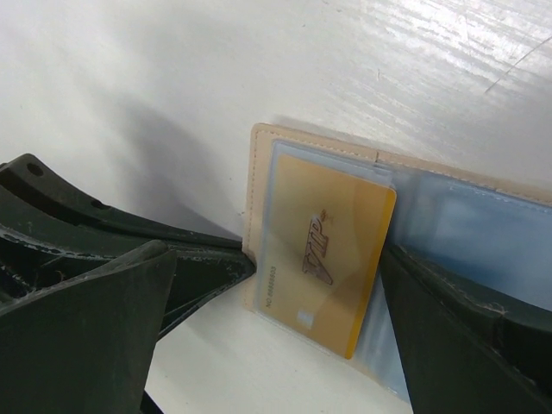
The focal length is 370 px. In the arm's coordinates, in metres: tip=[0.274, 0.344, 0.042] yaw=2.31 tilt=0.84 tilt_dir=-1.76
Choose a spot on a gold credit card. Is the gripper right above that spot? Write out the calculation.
Gold credit card: pixel (324, 255)
Going straight down, the gripper lands at: (303, 236)
Error right in the picture ≈ 0.011 m
Error up in the picture ≈ -0.007 m
Picture right, in the arm's axes = (cos(yaw), sin(yaw)) = (cos(2.31), sin(2.31)) = (-0.674, 0.739)
Picture up, in the arm's axes = (-sin(yaw), cos(yaw)) = (-0.739, -0.674)
Move = error right · picture right + error up · picture up = 0.011 · (-0.674, 0.739) + (-0.007) · (-0.739, -0.674) = (-0.002, 0.013) m
Goal = tip + move = (0.274, 0.344) + (-0.002, 0.013) = (0.272, 0.357) m
Distance to move = √((-0.002)² + 0.013²) = 0.013 m
Lined up (within 0.02 m)? 0.013 < 0.02, so yes
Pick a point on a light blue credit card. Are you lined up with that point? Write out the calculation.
Light blue credit card: pixel (523, 250)
Going straight down, the gripper lands at: (303, 236)
Error right in the picture ≈ 0.083 m
Error up in the picture ≈ 0.008 m, ignoring height (the point only appears below the landing spot because of the viewpoint)
Picture right, in the arm's axes = (cos(yaw), sin(yaw)) = (cos(2.31), sin(2.31)) = (-0.674, 0.739)
Picture up, in the arm's axes = (-sin(yaw), cos(yaw)) = (-0.739, -0.674)
Move = error right · picture right + error up · picture up = 0.083 · (-0.674, 0.739) + 0.008 · (-0.739, -0.674) = (-0.062, 0.056) m
Goal = tip + move = (0.274, 0.344) + (-0.062, 0.056) = (0.212, 0.400) m
Distance to move = √((-0.062)² + 0.056²) = 0.084 m
Lined up (within 0.02 m)? 0.084 ≥ 0.02, so no
